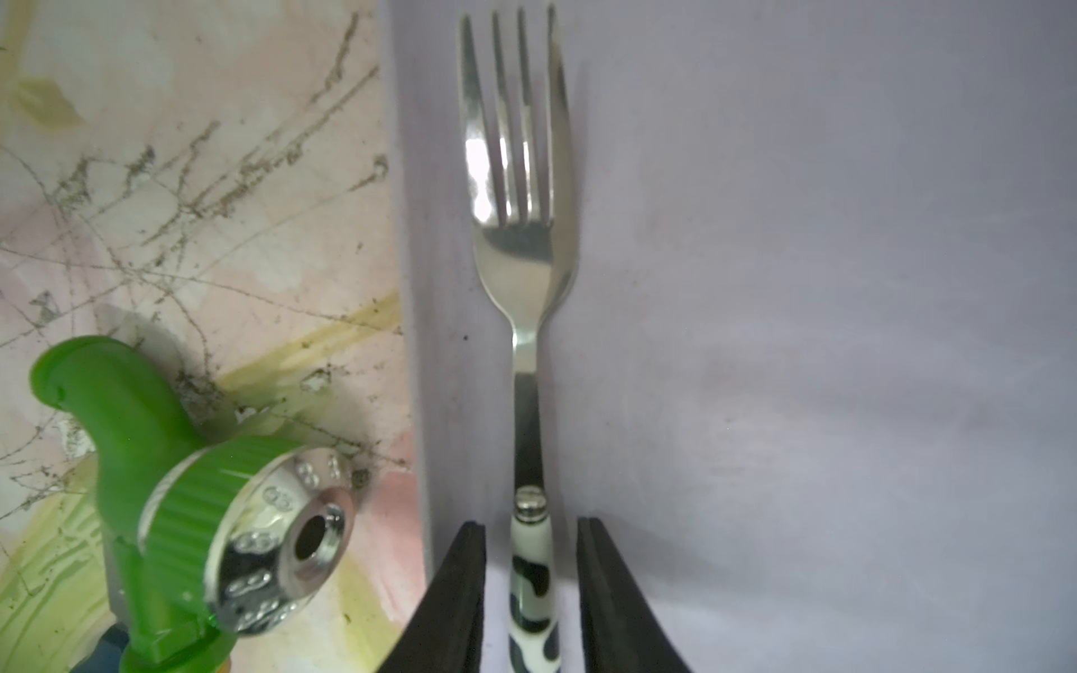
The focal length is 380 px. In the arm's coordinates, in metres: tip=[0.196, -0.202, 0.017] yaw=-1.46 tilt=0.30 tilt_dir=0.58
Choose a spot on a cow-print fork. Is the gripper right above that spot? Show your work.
Cow-print fork: pixel (518, 261)
Where the gripper would land: (533, 542)
Offset right in the image ≈ -0.003 m
Offset up in the image ≈ 0.066 m
Image right, in the arm's axes = (cos(yaw), sin(yaw)) = (cos(-1.46), sin(-1.46)) = (0.111, -0.994)
Image up, in the arm's axes = (-sin(yaw), cos(yaw)) = (0.994, 0.111)
Move = offset right * image right + offset up * image up = -0.003 * (0.111, -0.994) + 0.066 * (0.994, 0.111) = (0.065, 0.010) m
New position = tip + move = (0.196, -0.202) + (0.065, 0.010) = (0.261, -0.192) m
Length of the move = sqrt(0.065^2 + 0.010^2) = 0.066 m
Lined up (within 0.02 m)? 0.066 >= 0.02, so no
